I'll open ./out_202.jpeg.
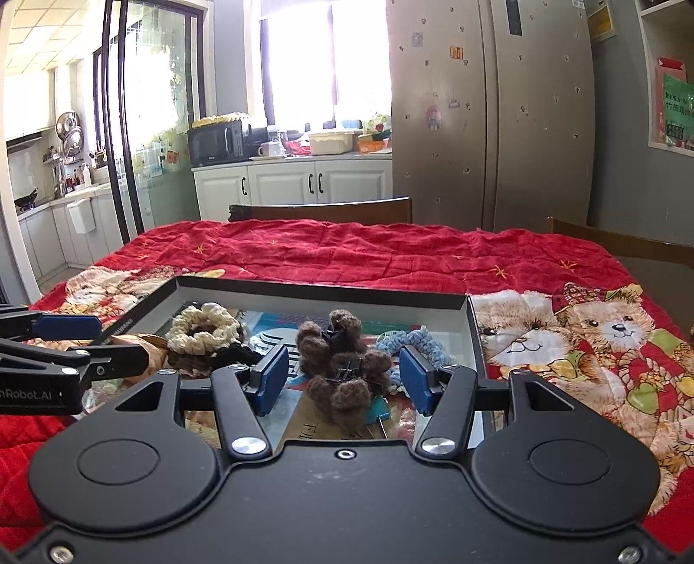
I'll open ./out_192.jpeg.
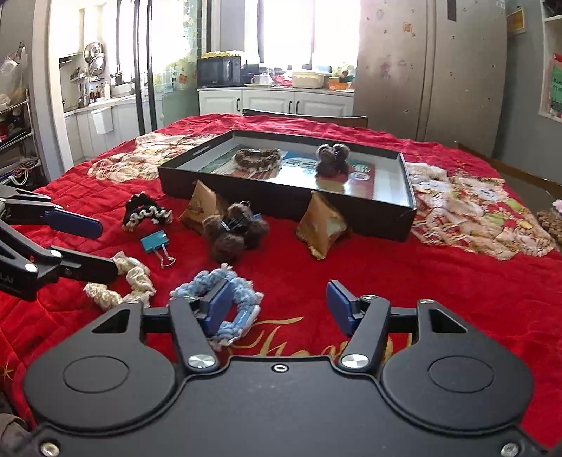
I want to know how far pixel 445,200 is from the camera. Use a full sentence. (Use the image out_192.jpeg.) From where the picture was taken, pixel 445,200 is about 0.32 m away.
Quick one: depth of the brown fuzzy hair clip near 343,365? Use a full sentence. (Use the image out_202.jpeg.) Relative to the camera, the brown fuzzy hair clip near 343,365 sits at a depth of 0.21 m.
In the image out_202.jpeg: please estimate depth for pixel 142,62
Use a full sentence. The range from the camera to pixel 142,62 is 1.45 m.
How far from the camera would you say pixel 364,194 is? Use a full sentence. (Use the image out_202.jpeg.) Along the camera's viewing axis, pixel 364,194 is 1.73 m out.
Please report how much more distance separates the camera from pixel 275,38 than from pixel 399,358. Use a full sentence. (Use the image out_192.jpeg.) The range offset of pixel 275,38 beyond pixel 399,358 is 1.97 m.
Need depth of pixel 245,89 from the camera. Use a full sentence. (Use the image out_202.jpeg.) From the lens, pixel 245,89 is about 2.01 m away.
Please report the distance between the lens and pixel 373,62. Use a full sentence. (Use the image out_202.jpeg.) From the look of it, pixel 373,62 is 1.80 m from the camera.
